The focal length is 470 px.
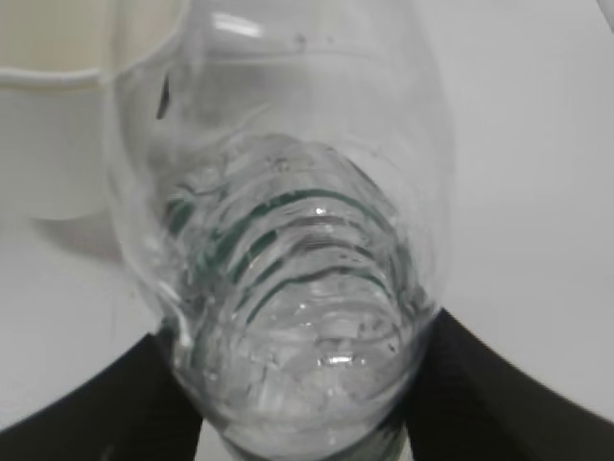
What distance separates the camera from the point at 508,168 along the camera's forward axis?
0.31 metres

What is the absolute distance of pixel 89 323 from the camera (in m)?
0.18

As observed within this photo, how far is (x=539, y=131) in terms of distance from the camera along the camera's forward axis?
0.34 m

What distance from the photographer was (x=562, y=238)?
0.29m

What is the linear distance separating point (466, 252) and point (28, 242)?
214 mm

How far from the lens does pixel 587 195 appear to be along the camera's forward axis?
1.060ft

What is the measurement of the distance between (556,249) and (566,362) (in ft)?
0.23

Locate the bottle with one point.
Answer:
(298,288)

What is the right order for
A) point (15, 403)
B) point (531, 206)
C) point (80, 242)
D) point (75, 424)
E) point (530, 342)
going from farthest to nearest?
1. point (531, 206)
2. point (530, 342)
3. point (80, 242)
4. point (15, 403)
5. point (75, 424)

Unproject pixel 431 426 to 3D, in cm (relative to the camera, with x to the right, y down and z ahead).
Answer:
(2.4, 4.1, 9.1)

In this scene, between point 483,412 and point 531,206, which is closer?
point 483,412

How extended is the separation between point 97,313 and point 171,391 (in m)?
0.12

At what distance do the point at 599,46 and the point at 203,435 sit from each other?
45.7 cm

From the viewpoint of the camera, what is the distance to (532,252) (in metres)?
0.28

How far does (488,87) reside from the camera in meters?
0.35

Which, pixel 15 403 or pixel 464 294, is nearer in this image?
pixel 15 403

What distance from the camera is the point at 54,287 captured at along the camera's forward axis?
184mm

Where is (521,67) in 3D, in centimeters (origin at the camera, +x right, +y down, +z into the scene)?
(16.9, -11.5, 37.7)
